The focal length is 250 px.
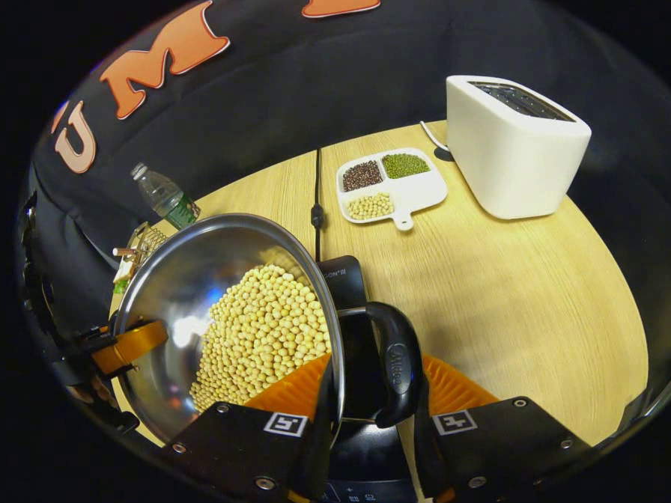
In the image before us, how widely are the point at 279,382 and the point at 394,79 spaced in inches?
21.48

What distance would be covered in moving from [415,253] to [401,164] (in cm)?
15.6

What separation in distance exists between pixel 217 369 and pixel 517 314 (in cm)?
28.8

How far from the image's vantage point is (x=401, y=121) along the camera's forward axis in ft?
1.496

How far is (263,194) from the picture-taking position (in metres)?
0.382

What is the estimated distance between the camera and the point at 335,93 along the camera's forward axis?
1.266 ft

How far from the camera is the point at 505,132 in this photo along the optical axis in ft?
0.455

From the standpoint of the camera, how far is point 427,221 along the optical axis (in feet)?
0.829

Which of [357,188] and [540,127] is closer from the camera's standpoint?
[540,127]

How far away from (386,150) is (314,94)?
0.234 meters

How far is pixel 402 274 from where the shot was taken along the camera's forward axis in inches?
8.99

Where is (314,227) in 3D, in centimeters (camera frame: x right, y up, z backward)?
(-2.5, 3.2, -28.2)

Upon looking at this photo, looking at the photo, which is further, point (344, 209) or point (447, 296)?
point (344, 209)

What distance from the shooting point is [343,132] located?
1.591 feet

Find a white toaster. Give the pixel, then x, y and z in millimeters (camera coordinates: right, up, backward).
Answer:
[511,151], at (150, 101, -148)

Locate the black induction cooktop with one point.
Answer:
[341, 275]

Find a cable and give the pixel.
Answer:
(317, 208)

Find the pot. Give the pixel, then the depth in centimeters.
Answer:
(186, 290), 22.0 centimeters

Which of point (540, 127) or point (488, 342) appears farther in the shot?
point (488, 342)

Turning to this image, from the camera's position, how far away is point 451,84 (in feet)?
0.638

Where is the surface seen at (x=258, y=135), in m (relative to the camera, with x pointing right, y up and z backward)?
(-0.186, 0.299, -0.472)
